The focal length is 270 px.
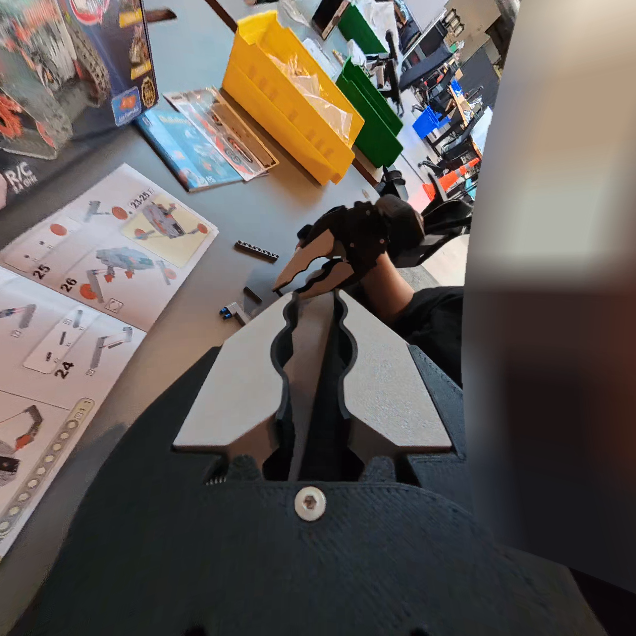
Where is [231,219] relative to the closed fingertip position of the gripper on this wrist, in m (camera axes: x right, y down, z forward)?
(-0.131, -0.136, 0.252)

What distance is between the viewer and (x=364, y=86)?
90.9 centimetres

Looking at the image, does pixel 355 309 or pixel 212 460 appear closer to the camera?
pixel 212 460

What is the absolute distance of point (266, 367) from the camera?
8.6 cm

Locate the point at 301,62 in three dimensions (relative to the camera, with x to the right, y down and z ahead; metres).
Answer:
(-0.037, -0.573, 0.598)

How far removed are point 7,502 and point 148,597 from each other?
245 millimetres

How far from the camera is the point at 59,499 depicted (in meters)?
0.197

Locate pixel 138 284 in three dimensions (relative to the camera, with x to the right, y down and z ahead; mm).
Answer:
(-186, -35, 277)

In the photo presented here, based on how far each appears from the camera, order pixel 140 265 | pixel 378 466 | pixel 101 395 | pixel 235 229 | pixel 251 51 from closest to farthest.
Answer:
pixel 378 466
pixel 101 395
pixel 140 265
pixel 235 229
pixel 251 51

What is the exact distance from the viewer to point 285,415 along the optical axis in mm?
74

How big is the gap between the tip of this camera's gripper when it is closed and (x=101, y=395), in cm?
20.7

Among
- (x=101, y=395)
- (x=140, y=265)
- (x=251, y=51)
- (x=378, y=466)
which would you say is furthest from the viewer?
(x=251, y=51)

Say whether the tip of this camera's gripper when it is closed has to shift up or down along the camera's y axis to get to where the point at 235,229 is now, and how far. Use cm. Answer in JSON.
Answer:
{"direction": "up", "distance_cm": 11.9}

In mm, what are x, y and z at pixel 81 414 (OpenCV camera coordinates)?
(-187, 77, 212)

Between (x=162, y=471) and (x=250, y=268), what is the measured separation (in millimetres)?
358

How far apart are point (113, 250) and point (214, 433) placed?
297mm

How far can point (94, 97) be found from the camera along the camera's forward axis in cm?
26.8

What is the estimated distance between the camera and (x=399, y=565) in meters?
0.043

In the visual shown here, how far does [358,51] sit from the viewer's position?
3.799ft

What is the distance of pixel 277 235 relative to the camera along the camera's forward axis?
0.457 metres

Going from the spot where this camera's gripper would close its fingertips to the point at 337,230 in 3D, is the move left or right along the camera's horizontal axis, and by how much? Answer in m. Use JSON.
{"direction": "right", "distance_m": 0.025}

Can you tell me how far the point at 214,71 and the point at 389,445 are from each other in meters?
0.712

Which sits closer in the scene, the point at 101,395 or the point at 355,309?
the point at 355,309

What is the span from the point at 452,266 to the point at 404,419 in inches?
152.95

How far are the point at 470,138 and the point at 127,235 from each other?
16.165 feet

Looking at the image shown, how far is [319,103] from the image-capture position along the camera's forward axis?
575 mm

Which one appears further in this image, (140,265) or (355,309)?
(140,265)
